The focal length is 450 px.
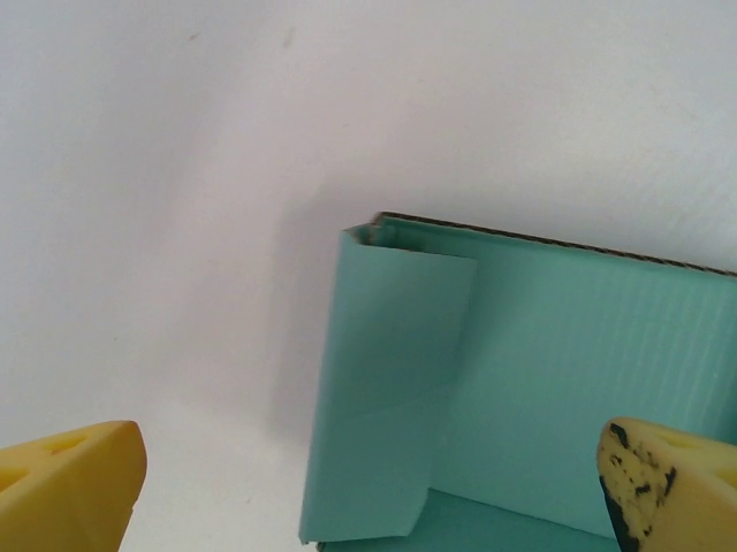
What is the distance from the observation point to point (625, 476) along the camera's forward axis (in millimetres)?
83

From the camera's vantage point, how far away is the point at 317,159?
0.166 meters

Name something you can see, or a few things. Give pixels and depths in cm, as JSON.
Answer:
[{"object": "paper box", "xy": [553, 368], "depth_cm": 15.6}]

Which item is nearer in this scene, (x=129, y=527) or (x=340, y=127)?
(x=340, y=127)

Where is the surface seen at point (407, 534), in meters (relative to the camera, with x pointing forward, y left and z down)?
(0.147, -0.014, 0.085)

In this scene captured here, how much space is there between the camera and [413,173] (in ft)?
0.518

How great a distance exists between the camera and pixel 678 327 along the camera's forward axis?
5.70 inches

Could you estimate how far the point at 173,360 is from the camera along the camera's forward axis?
0.195m

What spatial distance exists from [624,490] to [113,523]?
0.097 metres

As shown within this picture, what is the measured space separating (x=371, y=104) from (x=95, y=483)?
13.4cm

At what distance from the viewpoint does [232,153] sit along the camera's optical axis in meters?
0.173

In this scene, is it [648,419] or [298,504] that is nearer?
[648,419]

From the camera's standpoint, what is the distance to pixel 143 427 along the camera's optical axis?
0.205 meters

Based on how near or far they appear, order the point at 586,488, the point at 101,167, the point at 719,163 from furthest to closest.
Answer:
1. the point at 101,167
2. the point at 586,488
3. the point at 719,163

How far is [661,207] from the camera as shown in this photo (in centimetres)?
14.1

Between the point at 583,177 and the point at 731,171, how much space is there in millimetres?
41

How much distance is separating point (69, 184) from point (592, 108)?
0.207 m

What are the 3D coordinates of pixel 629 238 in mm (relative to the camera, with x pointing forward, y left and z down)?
(144, -85, -12)
